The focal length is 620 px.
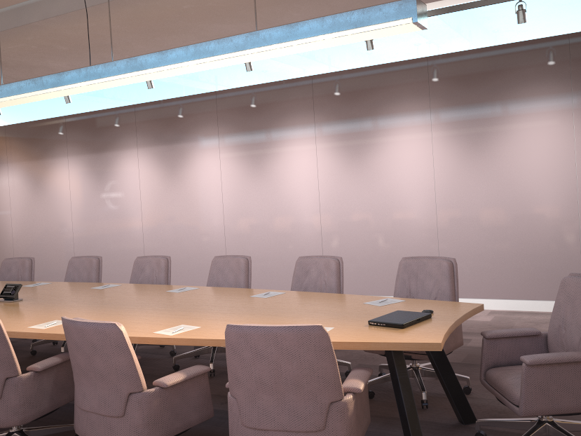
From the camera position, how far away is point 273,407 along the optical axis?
109 inches

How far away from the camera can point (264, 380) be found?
9.02 feet

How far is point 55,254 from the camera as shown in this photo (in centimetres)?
1076

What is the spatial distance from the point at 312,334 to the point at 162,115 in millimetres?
7356

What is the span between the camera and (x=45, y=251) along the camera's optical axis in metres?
10.9

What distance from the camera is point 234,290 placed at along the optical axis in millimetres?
5048

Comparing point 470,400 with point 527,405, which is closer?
point 527,405

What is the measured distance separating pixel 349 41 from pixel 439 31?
4.43 m

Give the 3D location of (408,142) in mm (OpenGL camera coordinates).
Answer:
(1455, 926, -7627)

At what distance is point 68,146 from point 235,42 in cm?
736

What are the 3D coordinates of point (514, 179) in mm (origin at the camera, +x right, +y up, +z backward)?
(2540, 435, -7076)

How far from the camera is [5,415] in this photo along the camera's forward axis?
11.3ft

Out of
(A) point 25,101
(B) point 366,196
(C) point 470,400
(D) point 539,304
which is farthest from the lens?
(B) point 366,196

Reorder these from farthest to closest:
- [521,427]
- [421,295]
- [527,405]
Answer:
[421,295], [521,427], [527,405]

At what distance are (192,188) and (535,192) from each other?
188 inches

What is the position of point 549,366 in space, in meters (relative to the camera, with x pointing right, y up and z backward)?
(1.29, -0.74, -3.14)

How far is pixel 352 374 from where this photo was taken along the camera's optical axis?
3012mm

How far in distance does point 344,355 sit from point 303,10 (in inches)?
122

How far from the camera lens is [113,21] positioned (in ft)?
17.5

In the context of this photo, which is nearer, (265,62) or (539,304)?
(539,304)

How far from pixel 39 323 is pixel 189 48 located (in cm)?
208

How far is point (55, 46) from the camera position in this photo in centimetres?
607

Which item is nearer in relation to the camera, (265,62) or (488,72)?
(488,72)
